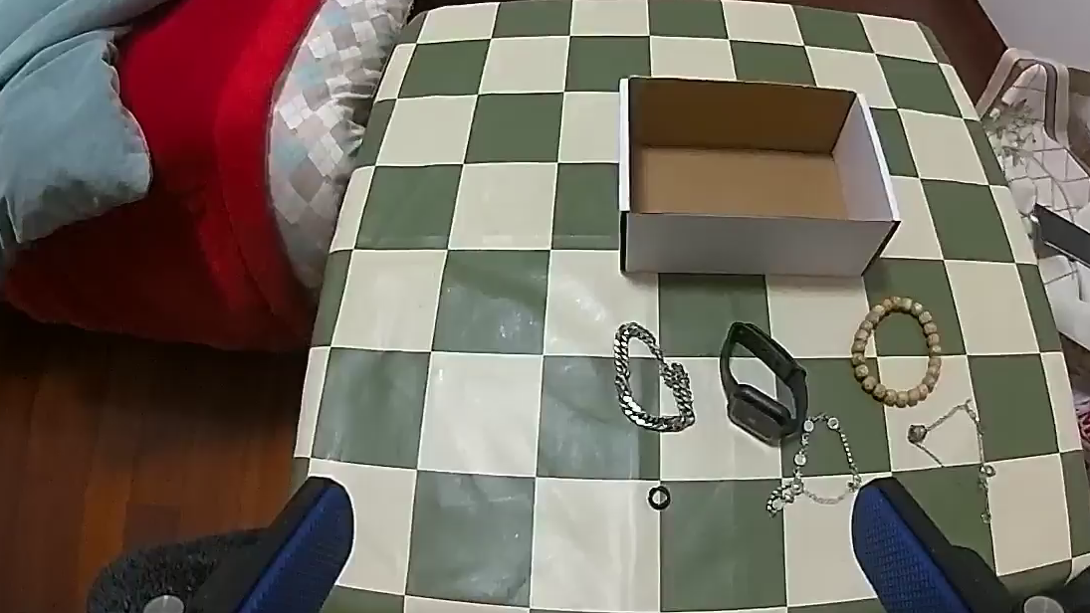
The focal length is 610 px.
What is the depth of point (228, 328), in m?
0.612
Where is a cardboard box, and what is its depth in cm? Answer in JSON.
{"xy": [735, 177], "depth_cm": 45.0}
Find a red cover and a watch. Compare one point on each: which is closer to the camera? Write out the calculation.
Red cover: pixel (187, 263), depth ≈ 53.6 cm
Watch: pixel (763, 416), depth ≈ 34.1 cm
Comparison: 34.1 < 53.6
Answer: watch
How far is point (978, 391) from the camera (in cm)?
36.9
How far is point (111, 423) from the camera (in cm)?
80.0
